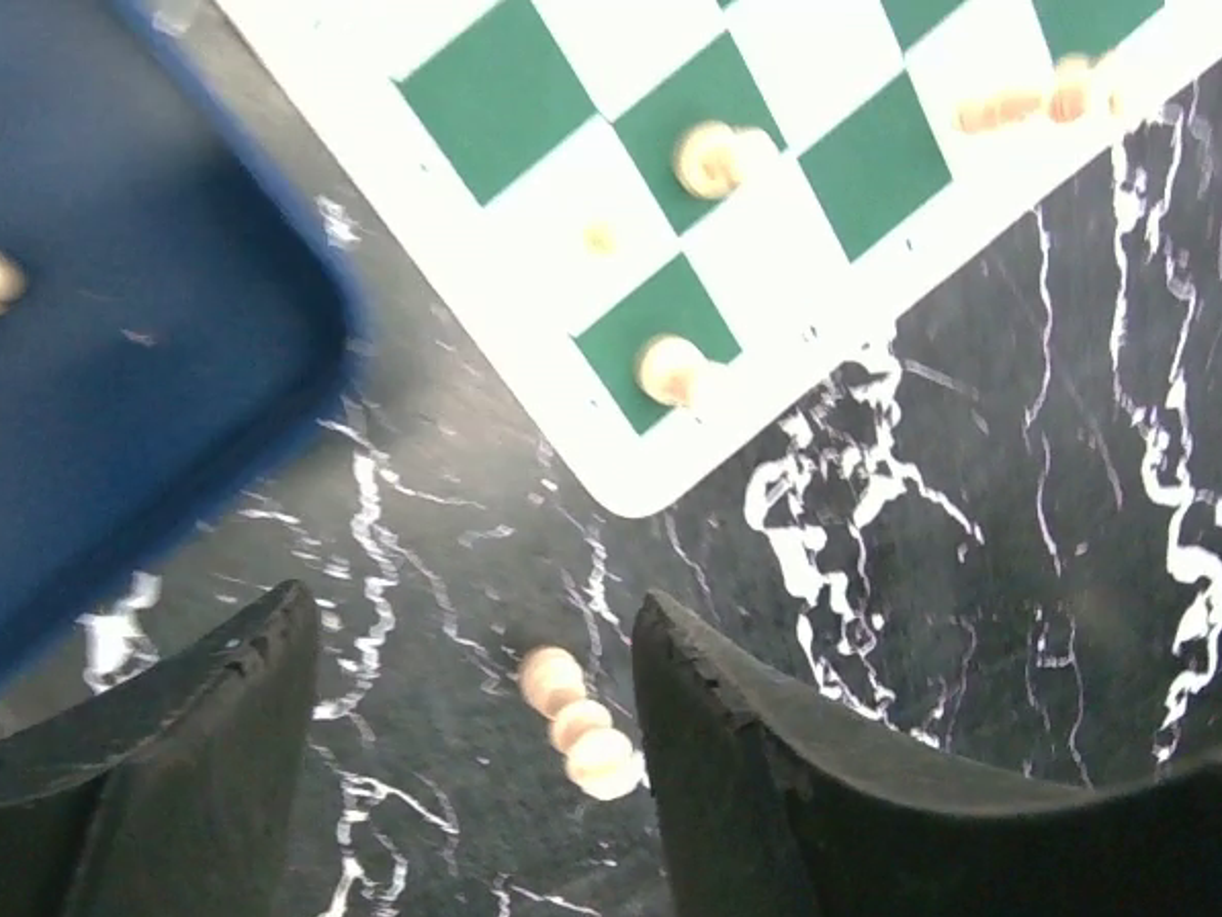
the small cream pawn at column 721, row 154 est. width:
20 millimetres
